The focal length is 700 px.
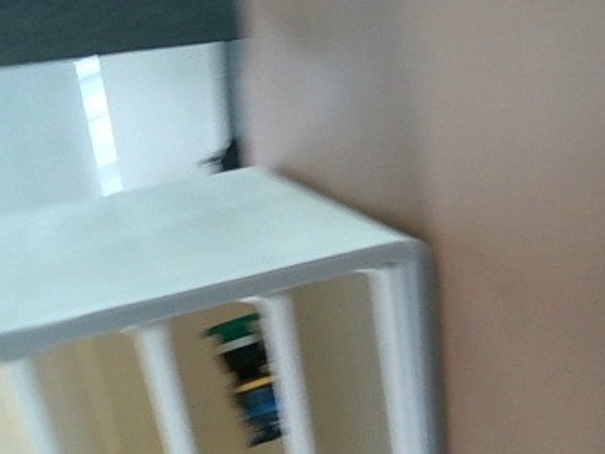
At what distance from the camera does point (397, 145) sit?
42.0 cm

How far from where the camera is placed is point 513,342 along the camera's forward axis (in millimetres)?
328

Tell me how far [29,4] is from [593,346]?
2.699m

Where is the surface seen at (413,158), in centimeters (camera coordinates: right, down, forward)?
(6.3, -3.9, 40.1)

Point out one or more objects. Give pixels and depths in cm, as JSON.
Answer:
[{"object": "green button", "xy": [252, 378], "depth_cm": 41.7}]

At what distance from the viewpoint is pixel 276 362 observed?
380mm

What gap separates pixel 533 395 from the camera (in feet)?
1.041

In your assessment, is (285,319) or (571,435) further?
(285,319)

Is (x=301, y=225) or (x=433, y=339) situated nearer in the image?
(x=433, y=339)

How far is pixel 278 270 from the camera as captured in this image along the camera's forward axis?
14.36 inches

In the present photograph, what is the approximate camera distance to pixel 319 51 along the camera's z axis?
0.524m

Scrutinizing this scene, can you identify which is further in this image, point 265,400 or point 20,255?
point 20,255

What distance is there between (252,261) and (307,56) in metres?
0.228

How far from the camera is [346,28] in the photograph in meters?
0.466

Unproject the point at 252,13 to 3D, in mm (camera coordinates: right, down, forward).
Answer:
(-47, -203, 691)

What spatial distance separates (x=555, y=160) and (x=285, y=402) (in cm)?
19.9

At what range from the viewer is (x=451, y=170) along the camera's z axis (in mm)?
359

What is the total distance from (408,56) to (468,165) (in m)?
0.080
